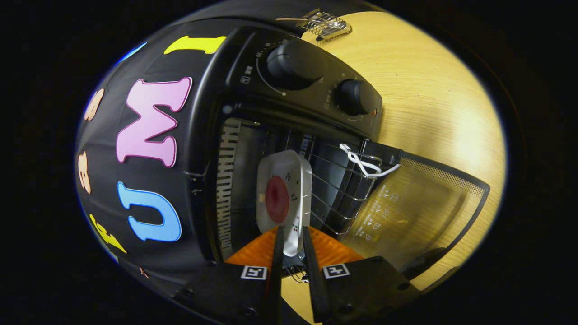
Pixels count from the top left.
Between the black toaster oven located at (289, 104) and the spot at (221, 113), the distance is 0.039m.
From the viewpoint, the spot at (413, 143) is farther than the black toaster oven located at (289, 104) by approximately 0.046m.
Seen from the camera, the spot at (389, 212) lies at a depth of 0.140m.
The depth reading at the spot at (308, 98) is 0.084m.
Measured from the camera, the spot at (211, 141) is 0.072m away.
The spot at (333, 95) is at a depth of 0.094m.
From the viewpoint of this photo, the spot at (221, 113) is 0.070m away.
